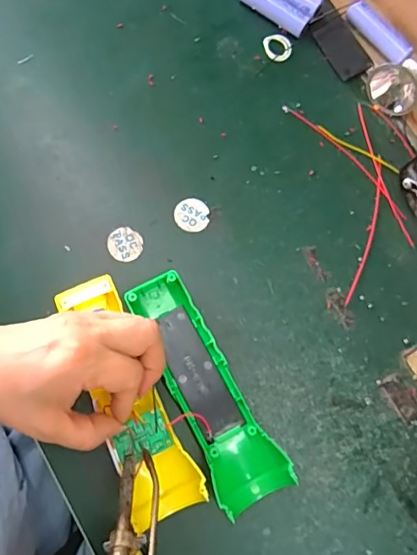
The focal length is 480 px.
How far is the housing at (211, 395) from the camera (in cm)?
33.2
